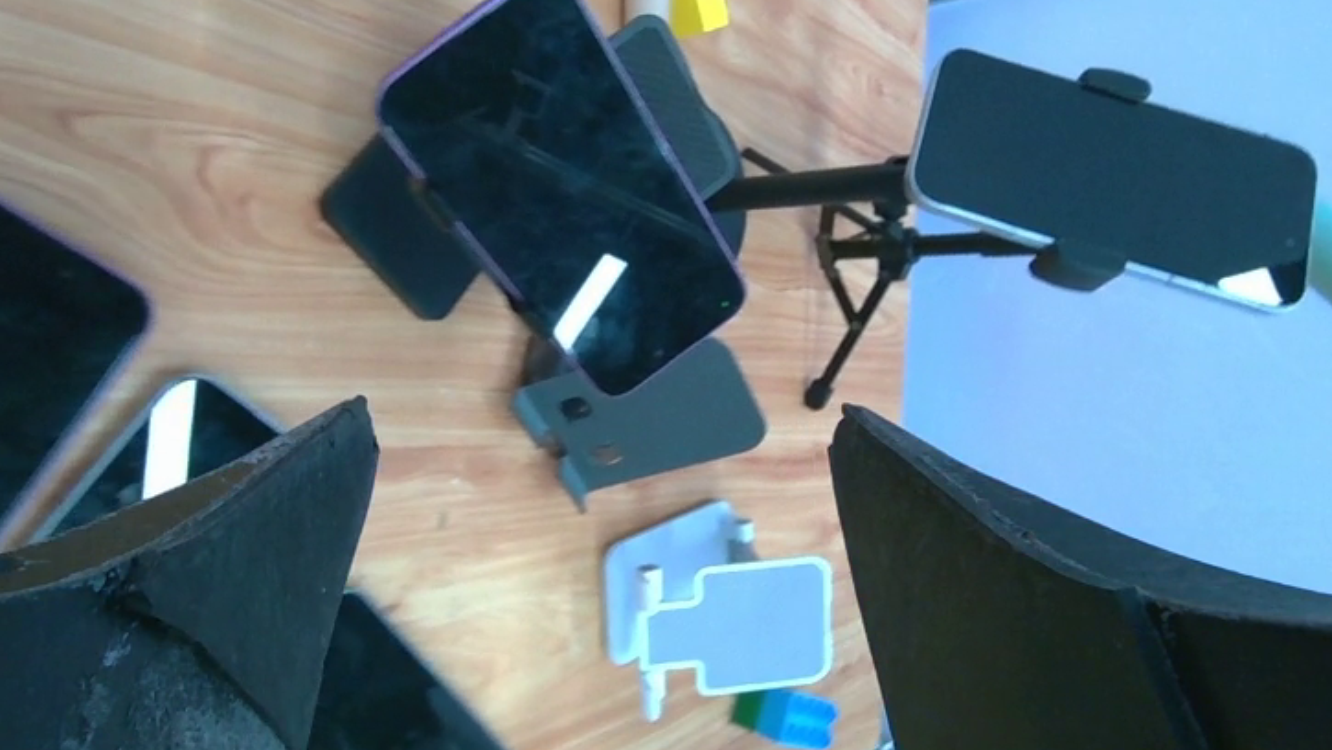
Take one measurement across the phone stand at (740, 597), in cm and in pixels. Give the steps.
Real size ≈ 11.7 cm
Opposite edges: (608, 628), (828, 577)
Size in the image = √((828 − 608)² + (628 − 577)²) = 226 px
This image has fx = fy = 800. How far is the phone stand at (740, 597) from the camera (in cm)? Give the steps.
Depth = focal length × real size / size in the image = 800 × 11.7 / 226 = 41.4 cm
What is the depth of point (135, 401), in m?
0.253
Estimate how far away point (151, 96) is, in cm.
25.4
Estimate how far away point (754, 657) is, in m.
0.389
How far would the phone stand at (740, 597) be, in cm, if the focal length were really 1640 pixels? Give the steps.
Depth = focal length × real size / size in the image = 1640 × 11.7 / 226 = 84.9 cm
